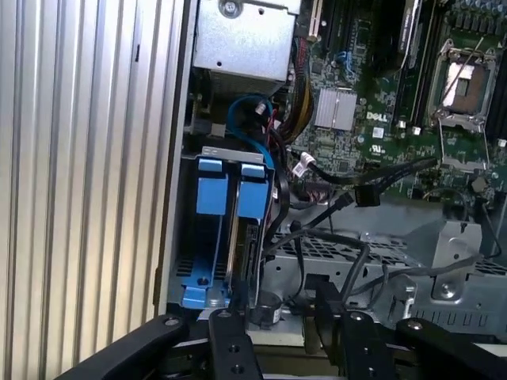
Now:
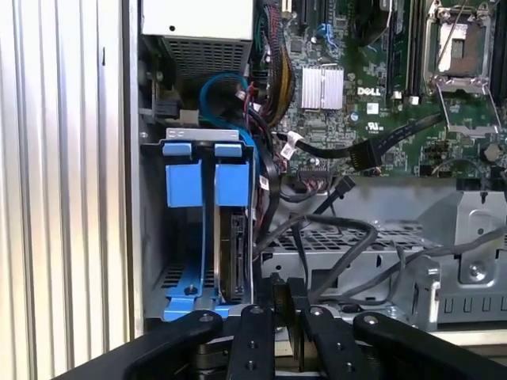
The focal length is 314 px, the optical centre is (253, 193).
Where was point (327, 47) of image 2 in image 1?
[345, 72]
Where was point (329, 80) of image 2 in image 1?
[342, 103]
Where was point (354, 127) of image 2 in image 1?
[359, 148]
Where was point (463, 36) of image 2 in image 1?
[469, 76]
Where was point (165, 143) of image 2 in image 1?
[200, 159]
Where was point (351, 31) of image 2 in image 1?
[368, 59]
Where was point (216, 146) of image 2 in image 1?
[243, 166]
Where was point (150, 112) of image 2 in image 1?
[189, 129]
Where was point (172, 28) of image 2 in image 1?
[219, 64]
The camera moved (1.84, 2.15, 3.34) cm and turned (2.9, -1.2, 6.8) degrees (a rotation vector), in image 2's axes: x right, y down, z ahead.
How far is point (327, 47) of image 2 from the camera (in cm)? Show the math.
Same point in image 1: (345, 72)
Lens distortion: small
Without the rotation = (345, 72) rotated by (-2.9, 1.2, -6.8) degrees = (336, 79)
Shift in y = 79 - 47 = 32 px
Pixels from centre = 79 - 193 = -114 px
Depth = (focal length * move down - pixels from centre * move ahead) / shift = (314 * 2.15 - (-114) * 3.34) / 32 = (675.1 - (-380.76)) / 32 = 1055.86 / 32 = 33.0 cm
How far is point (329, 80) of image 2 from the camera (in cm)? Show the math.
Same point in image 1: (342, 103)
Lens distortion: small
Without the rotation = (342, 103) rotated by (-2.9, 1.2, -6.8) degrees = (338, 109)
Shift in y = 109 - 80 = 29 px
Pixels from centre = 109 - 193 = -84 px
Depth = (focal length * move down - pixels from centre * move ahead) / shift = (314 * 2.15 - (-84) * 3.34) / 29 = (675.1 - (-280.56)) / 29 = 955.66 / 29 = 33.0 cm
